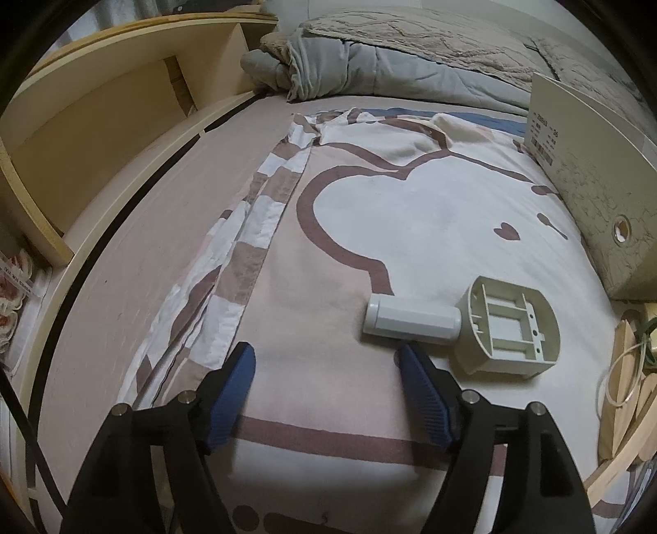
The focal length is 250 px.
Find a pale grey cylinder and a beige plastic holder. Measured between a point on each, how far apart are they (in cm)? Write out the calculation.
Pale grey cylinder: pixel (412, 319), depth ≈ 10.6 cm
Beige plastic holder: pixel (511, 331), depth ≈ 10.4 cm
Difference in the image plane ≈ 6.0 cm
Depth difference = 10.6 - 10.4 = 0.2 cm
Straight-line distance = √(difference in the image plane² + depth difference²) = √(6.0² + 0.2²) = 6.0 cm
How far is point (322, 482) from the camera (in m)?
0.08
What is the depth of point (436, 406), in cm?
7.1
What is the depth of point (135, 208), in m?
0.28
